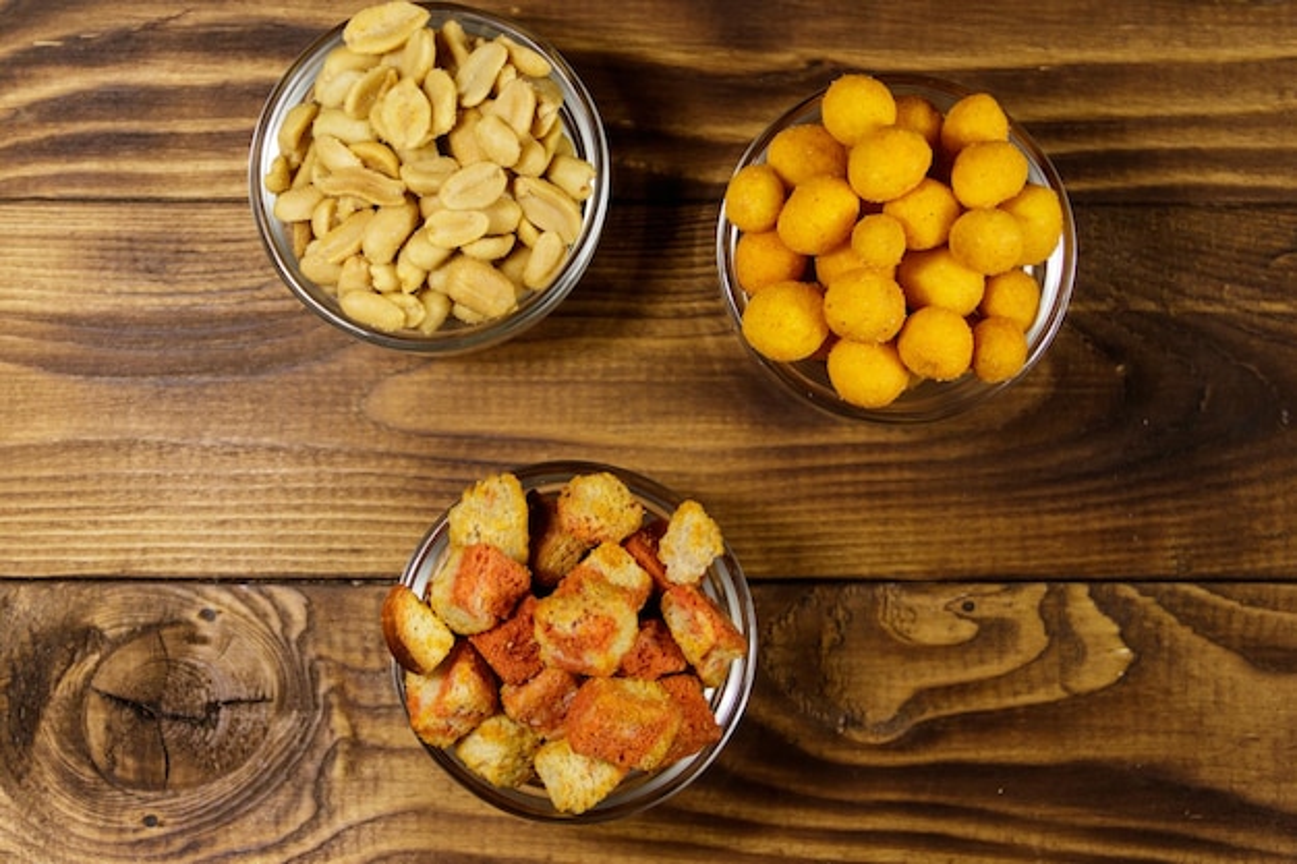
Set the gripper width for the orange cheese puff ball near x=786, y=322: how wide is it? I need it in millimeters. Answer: ~22 mm
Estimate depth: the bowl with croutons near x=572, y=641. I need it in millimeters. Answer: ~567 mm
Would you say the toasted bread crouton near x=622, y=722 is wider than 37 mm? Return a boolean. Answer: false
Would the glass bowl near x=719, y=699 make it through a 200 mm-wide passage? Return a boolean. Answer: true
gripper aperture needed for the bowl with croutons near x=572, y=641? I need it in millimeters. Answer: ~103 mm
